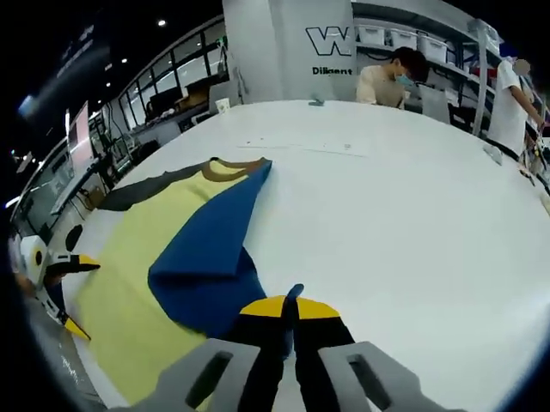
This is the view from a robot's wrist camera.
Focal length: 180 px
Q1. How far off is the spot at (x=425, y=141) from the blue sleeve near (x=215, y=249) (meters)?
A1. about 0.552 meters

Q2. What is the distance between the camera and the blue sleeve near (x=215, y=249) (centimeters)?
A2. about 16.8 centimeters

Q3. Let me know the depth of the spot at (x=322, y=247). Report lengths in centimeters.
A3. about 18.2 centimeters

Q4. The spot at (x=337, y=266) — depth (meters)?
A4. about 0.164 meters

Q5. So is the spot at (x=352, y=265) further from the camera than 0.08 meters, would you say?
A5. yes

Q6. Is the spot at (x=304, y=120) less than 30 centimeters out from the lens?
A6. no

